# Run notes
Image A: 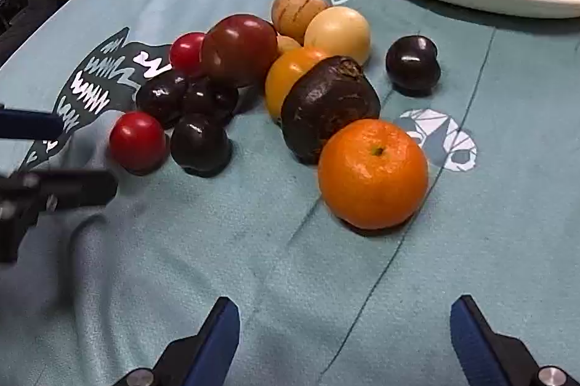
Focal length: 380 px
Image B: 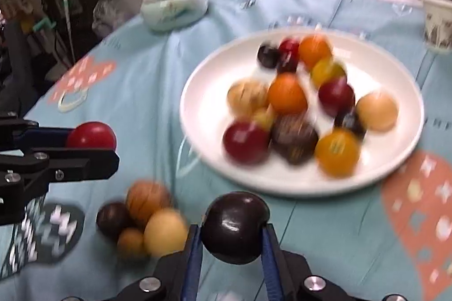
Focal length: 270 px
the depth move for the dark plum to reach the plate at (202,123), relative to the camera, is farther
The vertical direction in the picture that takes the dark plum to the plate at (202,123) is up.
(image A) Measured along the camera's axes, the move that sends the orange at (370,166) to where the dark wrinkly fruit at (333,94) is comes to 1 cm left, 3 cm up and 2 cm forward.
